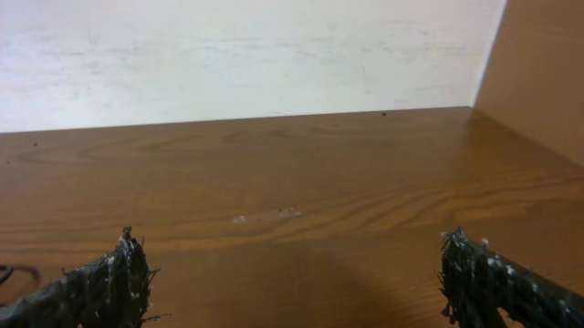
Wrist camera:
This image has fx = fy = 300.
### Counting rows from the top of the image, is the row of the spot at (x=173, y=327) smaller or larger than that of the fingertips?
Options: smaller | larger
larger

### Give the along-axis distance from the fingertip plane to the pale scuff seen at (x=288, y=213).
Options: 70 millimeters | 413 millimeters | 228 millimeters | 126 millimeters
228 millimeters

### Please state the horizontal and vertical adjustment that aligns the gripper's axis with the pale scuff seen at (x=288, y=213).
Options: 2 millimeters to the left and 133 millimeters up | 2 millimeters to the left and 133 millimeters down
2 millimeters to the left and 133 millimeters down

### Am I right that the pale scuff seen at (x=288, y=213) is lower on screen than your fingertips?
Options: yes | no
no

